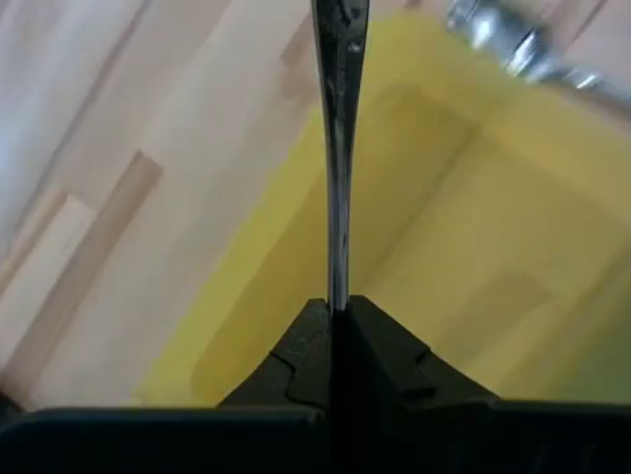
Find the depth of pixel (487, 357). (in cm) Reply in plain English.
The distance between the lens and pixel (487, 357) is 25.2 cm.
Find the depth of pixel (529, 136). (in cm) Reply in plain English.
The distance between the lens and pixel (529, 136) is 24.1 cm.
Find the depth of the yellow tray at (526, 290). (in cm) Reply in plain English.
The distance between the lens and the yellow tray at (526, 290) is 24.7 cm.
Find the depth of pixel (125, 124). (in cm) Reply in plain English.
The distance between the lens and pixel (125, 124) is 26.8 cm.
